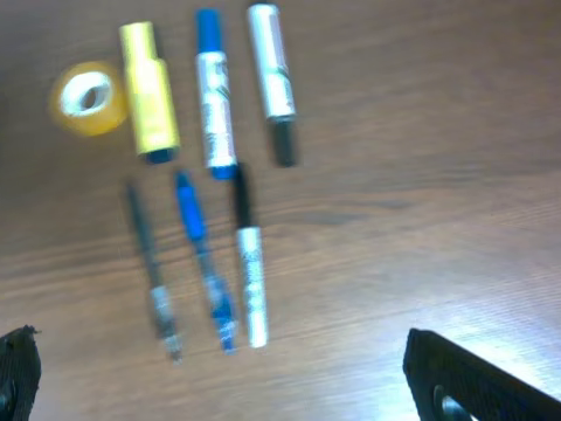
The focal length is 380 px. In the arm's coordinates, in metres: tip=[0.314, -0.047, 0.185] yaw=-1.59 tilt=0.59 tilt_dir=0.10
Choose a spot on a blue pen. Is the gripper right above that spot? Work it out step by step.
Blue pen: at (220, 298)
Spot straight below the gripper: (246, 297)
Gap right in the picture ≈ -0.019 m
Gap up in the picture ≈ -0.002 m
Picture right, in the arm's axes = (cos(yaw), sin(yaw)) = (cos(-1.59), sin(-1.59)) = (-0.019, -1.000)
Picture up, in the arm's axes = (-sin(yaw), cos(yaw)) = (1.000, -0.019)
Move = gap right * picture right + gap up * picture up = -0.019 * (-0.019, -1.000) + (-0.002) * (1.000, -0.019) = (-0.002, 0.019) m
Target = tip + move = (0.314, -0.047) + (-0.002, 0.019) = (0.312, -0.028) m
Length of the move = sqrt((-0.002)^2 + 0.019^2) = 0.019 m
Lined up (within 0.02 m)? 0.019 < 0.02, so yes
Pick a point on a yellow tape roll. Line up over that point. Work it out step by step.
Yellow tape roll: at (87, 98)
Spot straight below the gripper: (246, 297)
Gap right in the picture ≈ -0.133 m
Gap up in the picture ≈ 0.160 m
Picture right, in the arm's axes = (cos(yaw), sin(yaw)) = (cos(-1.59), sin(-1.59)) = (-0.019, -1.000)
Picture up, in the arm's axes = (-sin(yaw), cos(yaw)) = (1.000, -0.019)
Move = gap right * picture right + gap up * picture up = -0.133 * (-0.019, -1.000) + 0.160 * (1.000, -0.019) = (0.163, 0.130) m
Target = tip + move = (0.314, -0.047) + (0.163, 0.130) = (0.477, 0.083) m
Length of the move = sqrt(0.163^2 + 0.130^2) = 0.208 m
Lined up to begin with (within 0.02 m)? 0.208 >= 0.02, so no
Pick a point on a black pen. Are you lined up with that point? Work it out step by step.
Black pen: at (248, 229)
Spot straight below the gripper: (246, 297)
Gap right in the picture ≈ 0.002 m
Gap up in the picture ≈ 0.049 m
Picture right, in the arm's axes = (cos(yaw), sin(yaw)) = (cos(-1.59), sin(-1.59)) = (-0.019, -1.000)
Picture up, in the arm's axes = (-sin(yaw), cos(yaw)) = (1.000, -0.019)
Move = gap right * picture right + gap up * picture up = 0.002 * (-0.019, -1.000) + 0.049 * (1.000, -0.019) = (0.049, -0.003) m
Target = tip + move = (0.314, -0.047) + (0.049, -0.003) = (0.363, -0.050) m
Length of the move = sqrt(0.049^2 + (-0.003)^2) = 0.049 m
Lined up (within 0.02 m)? 0.049 >= 0.02, so no
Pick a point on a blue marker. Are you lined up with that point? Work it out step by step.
Blue marker: at (212, 57)
Spot straight below the gripper: (246, 297)
Gap right in the picture ≈ -0.027 m
Gap up in the picture ≈ 0.185 m
Picture right, in the arm's axes = (cos(yaw), sin(yaw)) = (cos(-1.59), sin(-1.59)) = (-0.019, -1.000)
Picture up, in the arm's axes = (-sin(yaw), cos(yaw)) = (1.000, -0.019)
Move = gap right * picture right + gap up * picture up = -0.027 * (-0.019, -1.000) + 0.185 * (1.000, -0.019) = (0.186, 0.023) m
Target = tip + move = (0.314, -0.047) + (0.186, 0.023) = (0.500, -0.024) m
Length of the move = sqrt(0.186^2 + 0.023^2) = 0.187 m
Lined up (within 0.02 m)? 0.187 >= 0.02, so no
